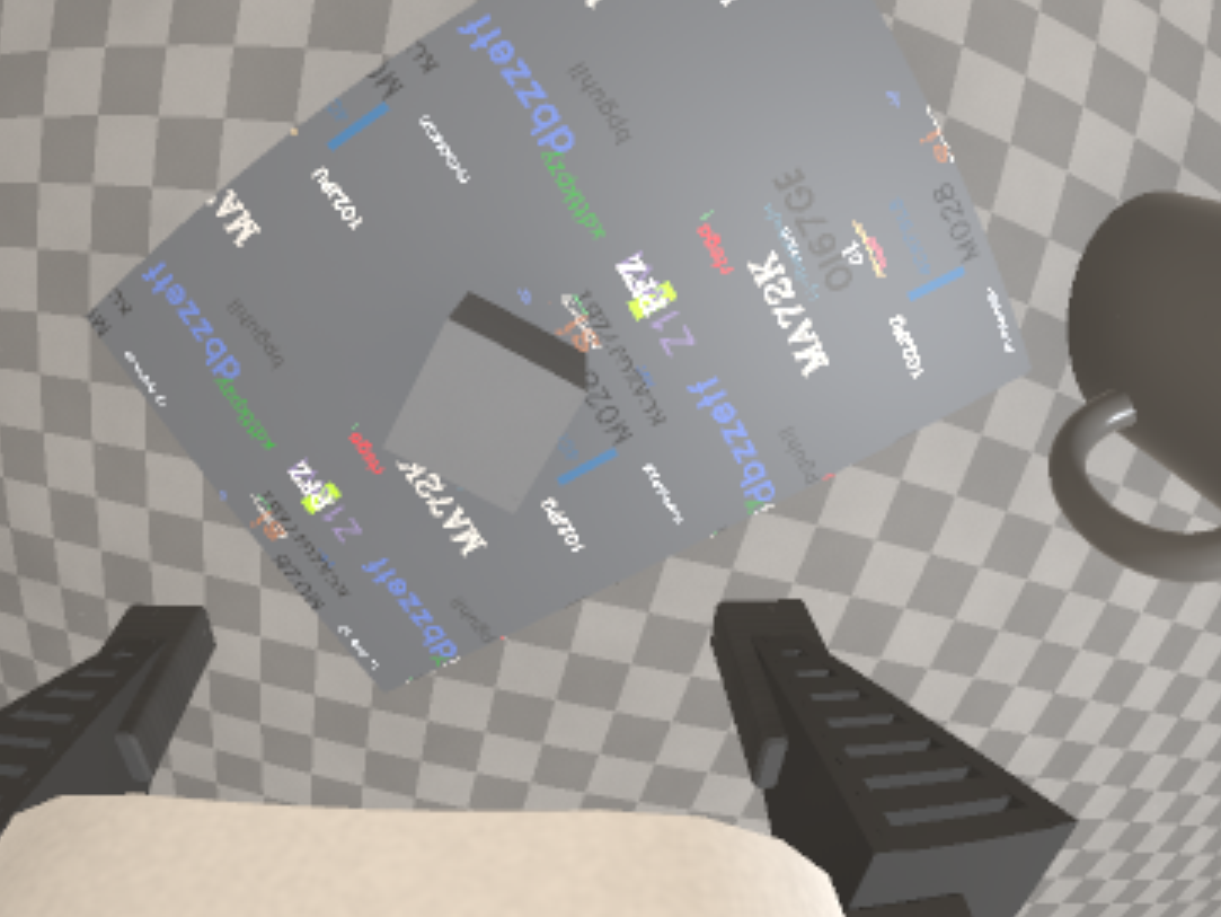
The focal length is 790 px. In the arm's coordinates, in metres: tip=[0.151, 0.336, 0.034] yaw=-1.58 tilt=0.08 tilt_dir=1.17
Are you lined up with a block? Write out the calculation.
Block: at (492, 400)
Going straight down, the gripper lands at: (504, 437)
Gap right in the picture: about -0.003 m
Gap up in the picture: about 0.007 m
Picture right, in the arm's axes = (cos(yaw), sin(yaw)) = (cos(-1.58), sin(-1.58)) = (-0.009, -1.000)
Picture up, in the arm's axes = (-sin(yaw), cos(yaw)) = (1.000, -0.009)
Move = gap right * picture right + gap up * picture up = -0.003 * (-0.009, -1.000) + 0.007 * (1.000, -0.009) = (0.007, 0.003) m
Goal = tip + move = (0.151, 0.336) + (0.007, 0.003) = (0.158, 0.339) m
Length of the move = sqrt(0.007^2 + 0.003^2) = 0.008 m
Lined up (within 0.02 m)? 0.008 < 0.02, so yes
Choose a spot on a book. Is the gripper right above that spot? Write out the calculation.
Book: at (607, 218)
Going straight down, the gripper lands at: (504, 437)
Gap right in the picture: about 0.019 m
Gap up in the picture: about 0.039 m
Picture right, in the arm's axes = (cos(yaw), sin(yaw)) = (cos(-1.58), sin(-1.58)) = (-0.009, -1.000)
Picture up, in the arm's axes = (-sin(yaw), cos(yaw)) = (1.000, -0.009)
Move = gap right * picture right + gap up * picture up = 0.019 * (-0.009, -1.000) + 0.039 * (1.000, -0.009) = (0.039, -0.019) m
Goal = tip + move = (0.151, 0.336) + (0.039, -0.019) = (0.190, 0.317) m
Length of the move = sqrt(0.039^2 + (-0.019)^2) = 0.043 m
Lined up (within 0.02 m)? 0.043 >= 0.02, so no
